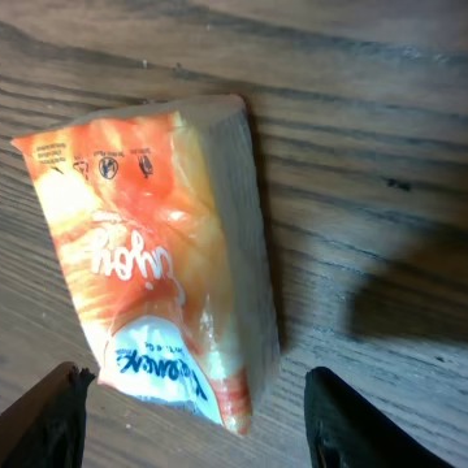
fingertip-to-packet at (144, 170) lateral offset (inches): 0.4 to the left
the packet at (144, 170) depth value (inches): 3.2
